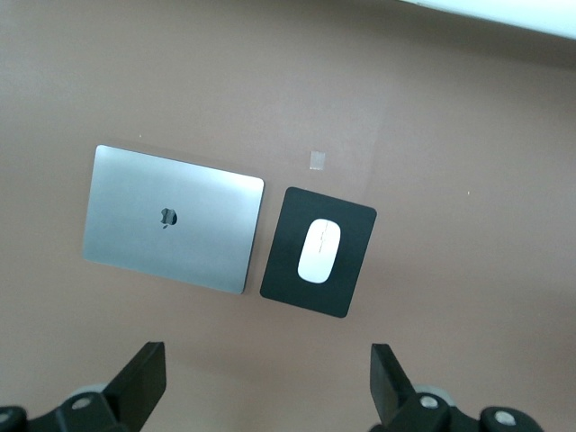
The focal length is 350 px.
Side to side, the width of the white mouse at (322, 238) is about 57 mm.
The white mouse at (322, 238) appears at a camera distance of 616 mm.
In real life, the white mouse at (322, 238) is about 115 mm long.
